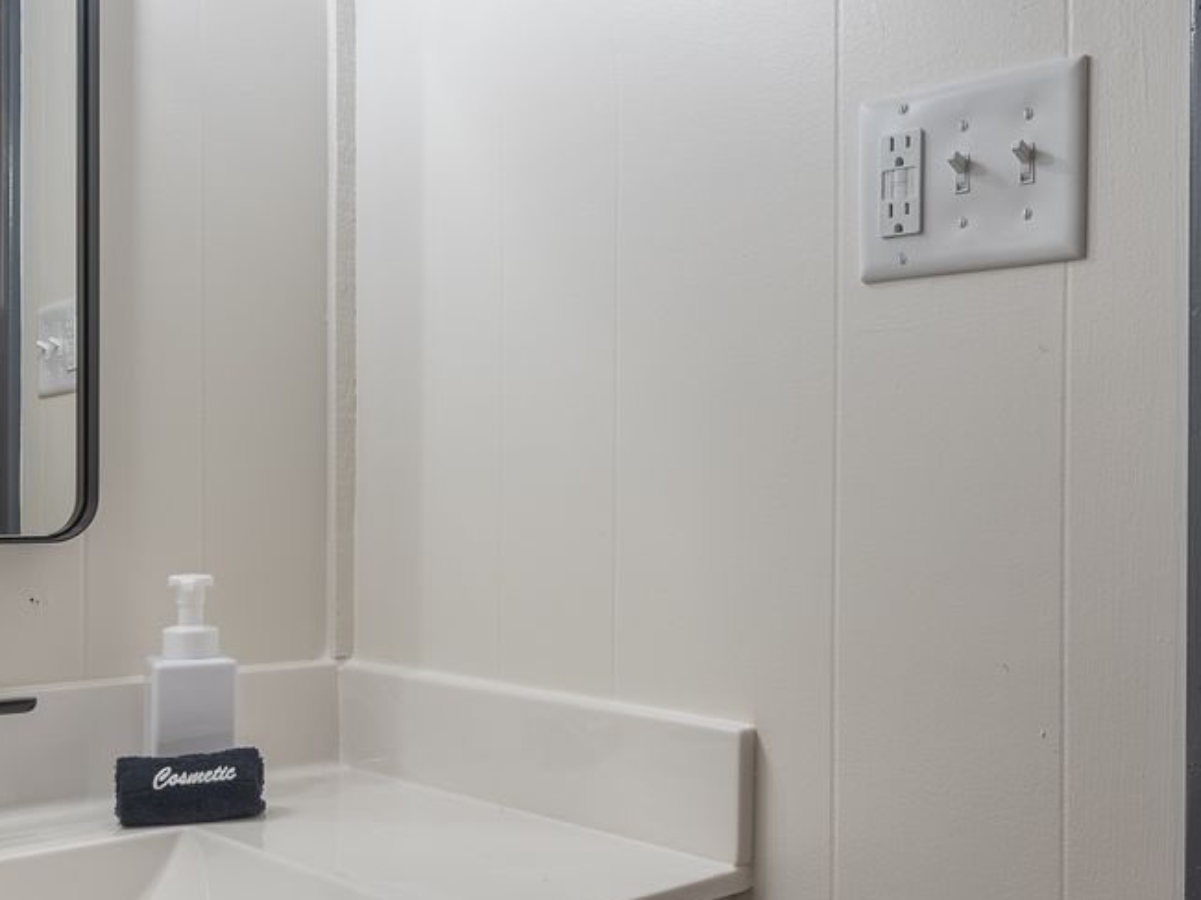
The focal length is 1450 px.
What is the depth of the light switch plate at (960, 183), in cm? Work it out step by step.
Edges: (859, 168), (1086, 168)
Actual span ≈ 14.0 cm
Apparent span = 1086 - 859 = 227 px
Depth = focal length × actual span / apparent span = 1450 × 14.0 / 227 = 89.4 cm
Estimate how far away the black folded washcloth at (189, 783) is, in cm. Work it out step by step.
Edges: (113, 794), (265, 782)
Actual span ≈ 11.7 cm
Apparent span = √((265 - 113)² + (794 - 782)²) = 152 px
Depth = focal length × actual span / apparent span = 1450 × 11.7 / 152 = 111.6 cm
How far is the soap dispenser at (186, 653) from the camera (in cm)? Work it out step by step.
Edges: (189, 573), (188, 755)
Actual span ≈ 14.4 cm
Apparent span = √((189 - 188)² + (755 - 573)²) = 182 px
Depth = focal length × actual span / apparent span = 1450 × 14.4 / 182 = 114.7 cm
